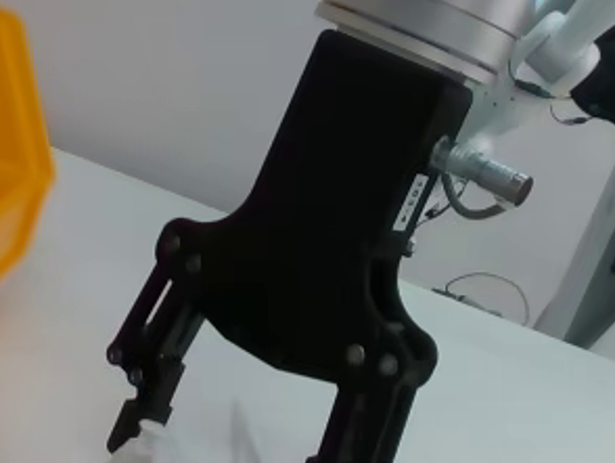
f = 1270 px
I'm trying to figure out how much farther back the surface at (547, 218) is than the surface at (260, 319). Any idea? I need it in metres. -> Around 1.915 m deeper.
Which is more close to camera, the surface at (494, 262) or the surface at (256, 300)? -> It's the surface at (256, 300).
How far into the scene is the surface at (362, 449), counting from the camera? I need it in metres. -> Depth: 0.368 m.
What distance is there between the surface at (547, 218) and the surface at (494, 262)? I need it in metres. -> Roughly 0.119 m.
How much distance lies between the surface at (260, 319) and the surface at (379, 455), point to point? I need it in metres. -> Looks like 0.052 m.
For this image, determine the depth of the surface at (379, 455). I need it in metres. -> The surface at (379, 455) sits about 0.373 m away.
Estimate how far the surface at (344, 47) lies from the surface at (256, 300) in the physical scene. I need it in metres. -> About 0.077 m, straight-line.
